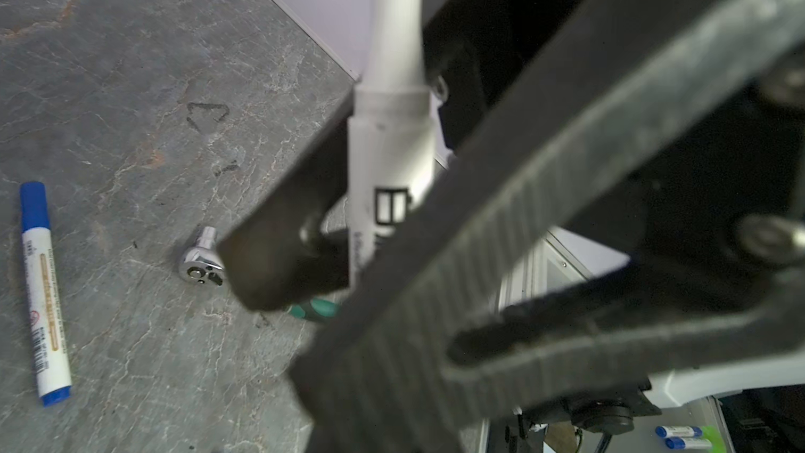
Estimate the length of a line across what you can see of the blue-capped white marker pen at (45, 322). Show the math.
True span: about 13.6 cm
Edge pixels: (27, 182), (56, 402)
Apparent span = sqrt((56 - 27)^2 + (402 - 182)^2) = 222 px
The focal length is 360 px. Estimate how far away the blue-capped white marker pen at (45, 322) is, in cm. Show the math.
Distance = focal length * true span / apparent span = 360 * 13.6 / 222 = 22.1 cm
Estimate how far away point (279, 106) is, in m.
0.437
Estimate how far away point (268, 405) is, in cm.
27.2
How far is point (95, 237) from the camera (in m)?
0.264
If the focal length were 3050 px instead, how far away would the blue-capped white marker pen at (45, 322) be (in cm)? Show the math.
Distance = focal length * true span / apparent span = 3050 * 13.6 / 222 = 186.8 cm
